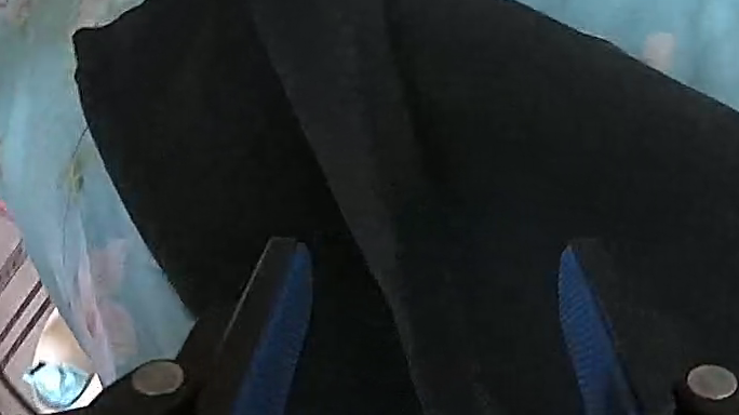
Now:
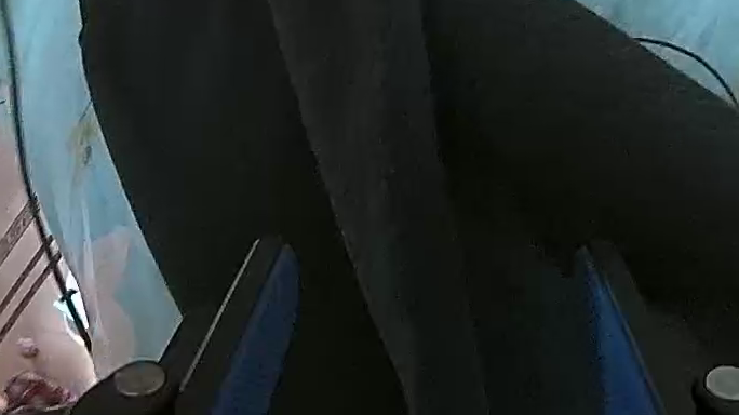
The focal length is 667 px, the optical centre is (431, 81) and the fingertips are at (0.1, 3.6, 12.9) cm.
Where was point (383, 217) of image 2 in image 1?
[373, 196]
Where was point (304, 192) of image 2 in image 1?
[300, 186]
